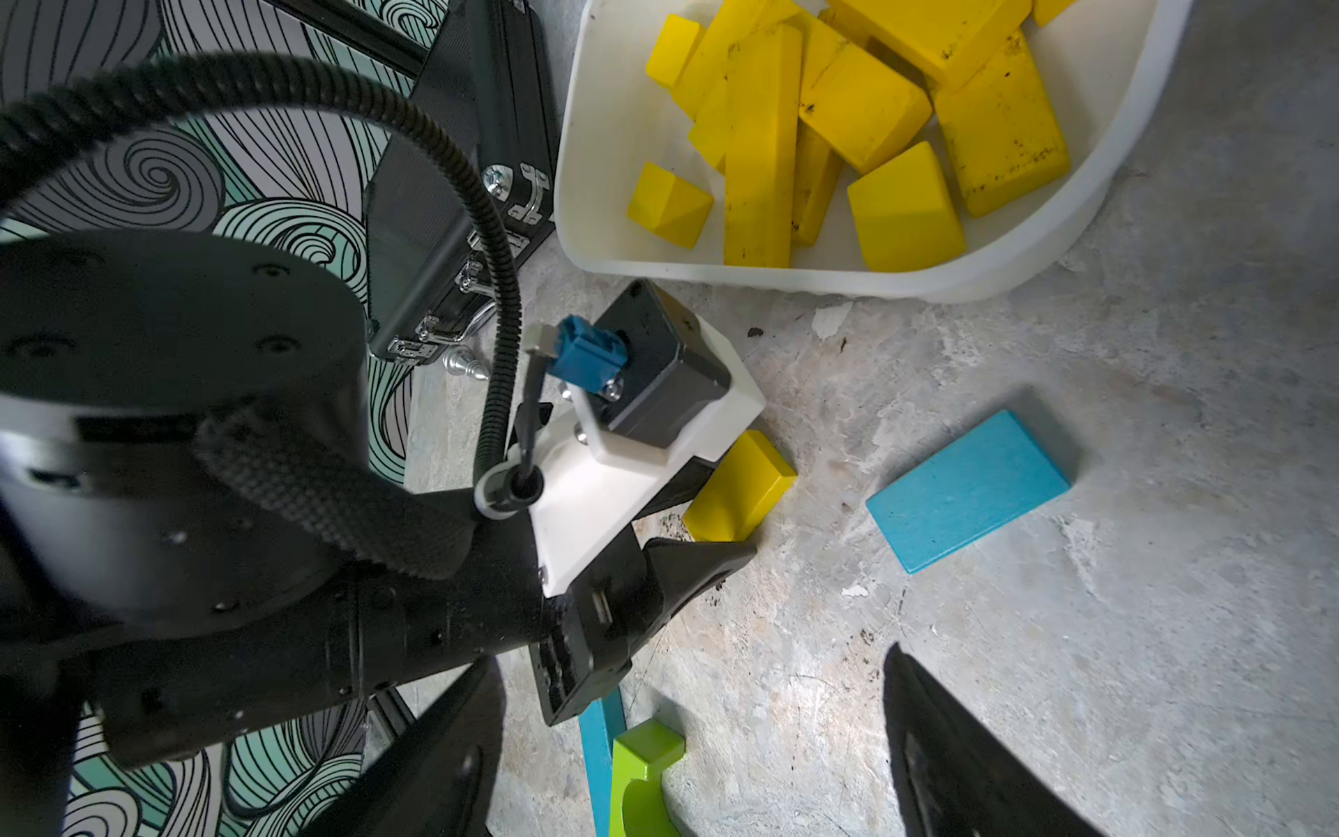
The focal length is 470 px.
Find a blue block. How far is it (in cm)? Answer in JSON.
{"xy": [992, 475], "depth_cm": 16.0}
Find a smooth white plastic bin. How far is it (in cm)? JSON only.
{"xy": [1104, 50], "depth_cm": 15.4}
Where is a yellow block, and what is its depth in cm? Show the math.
Pixel: (750, 480)
Edges: (713, 473), (764, 517)
Apparent size = √((764 − 713)² + (517 − 473)²) = 67 px
Actual size ≈ 3.2 cm
Depth = focal length × actual size ÷ apparent size = 470 × 3.2 ÷ 67 = 22.4 cm
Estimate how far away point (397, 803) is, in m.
0.061
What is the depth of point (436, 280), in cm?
40.4
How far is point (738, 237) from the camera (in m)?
0.215
